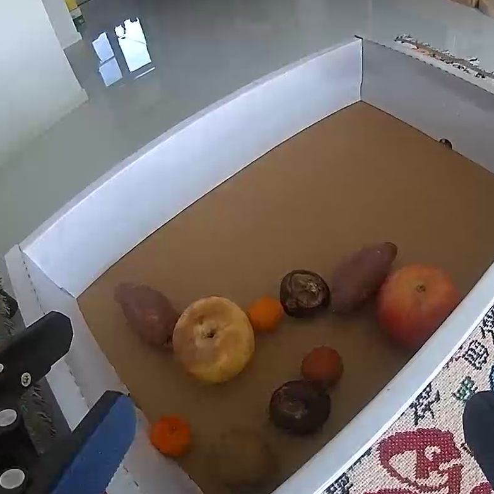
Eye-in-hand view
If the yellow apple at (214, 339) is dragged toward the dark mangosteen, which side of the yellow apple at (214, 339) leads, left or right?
right
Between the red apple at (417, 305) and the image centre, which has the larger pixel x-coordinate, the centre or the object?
the object
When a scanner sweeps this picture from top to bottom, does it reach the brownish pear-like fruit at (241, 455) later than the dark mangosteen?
yes
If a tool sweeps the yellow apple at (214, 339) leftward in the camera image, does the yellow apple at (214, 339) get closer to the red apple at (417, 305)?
no
